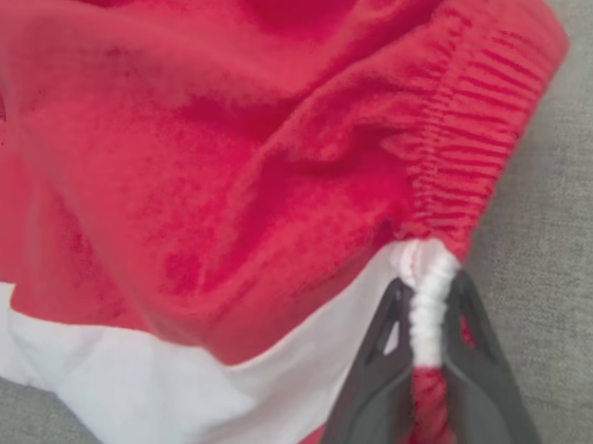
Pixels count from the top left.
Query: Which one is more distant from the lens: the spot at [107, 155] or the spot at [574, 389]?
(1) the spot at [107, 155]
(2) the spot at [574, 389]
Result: 1
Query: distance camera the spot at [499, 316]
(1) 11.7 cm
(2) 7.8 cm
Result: 1
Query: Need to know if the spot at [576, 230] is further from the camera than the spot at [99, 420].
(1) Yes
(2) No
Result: 2
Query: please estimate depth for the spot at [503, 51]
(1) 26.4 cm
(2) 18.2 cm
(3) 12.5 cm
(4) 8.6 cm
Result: 4
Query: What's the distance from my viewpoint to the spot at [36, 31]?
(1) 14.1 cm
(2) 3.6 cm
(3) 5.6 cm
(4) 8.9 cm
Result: 1
